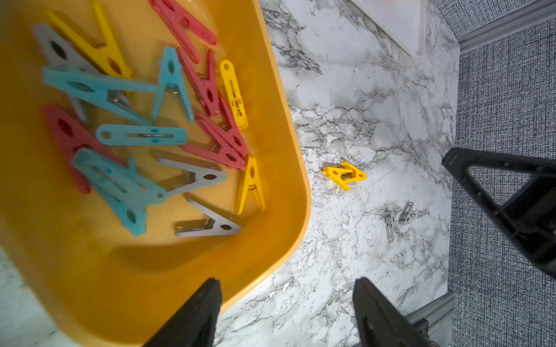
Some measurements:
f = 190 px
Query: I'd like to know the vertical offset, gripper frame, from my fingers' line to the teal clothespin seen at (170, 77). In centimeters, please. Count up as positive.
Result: 8.4
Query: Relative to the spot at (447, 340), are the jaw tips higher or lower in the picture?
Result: higher
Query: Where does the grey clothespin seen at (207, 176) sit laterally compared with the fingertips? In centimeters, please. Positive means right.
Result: -6.7
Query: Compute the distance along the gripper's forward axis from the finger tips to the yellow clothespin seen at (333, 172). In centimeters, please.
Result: 18.1
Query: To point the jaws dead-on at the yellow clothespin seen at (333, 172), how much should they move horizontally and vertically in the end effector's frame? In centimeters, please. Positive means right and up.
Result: (7.0, -3.0)
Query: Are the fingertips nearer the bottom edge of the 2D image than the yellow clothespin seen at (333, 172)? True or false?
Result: true
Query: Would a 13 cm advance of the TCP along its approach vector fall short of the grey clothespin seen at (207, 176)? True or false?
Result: false
